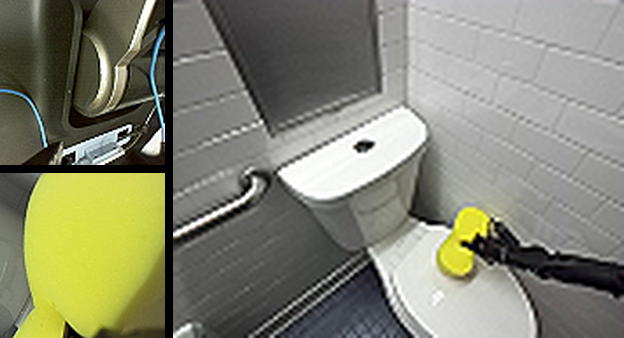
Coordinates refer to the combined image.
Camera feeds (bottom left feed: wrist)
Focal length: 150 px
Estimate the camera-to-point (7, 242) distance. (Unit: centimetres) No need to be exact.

32 centimetres

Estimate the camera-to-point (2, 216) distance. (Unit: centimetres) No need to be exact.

32 centimetres

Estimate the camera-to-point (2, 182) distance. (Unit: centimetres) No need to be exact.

41 centimetres

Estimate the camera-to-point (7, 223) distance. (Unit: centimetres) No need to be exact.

32 centimetres

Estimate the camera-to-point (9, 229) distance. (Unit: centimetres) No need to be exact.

32 centimetres

